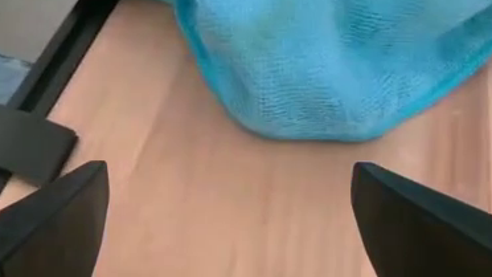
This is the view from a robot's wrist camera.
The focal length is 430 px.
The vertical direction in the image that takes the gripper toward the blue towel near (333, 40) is up.
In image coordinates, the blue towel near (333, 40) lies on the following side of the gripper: right.
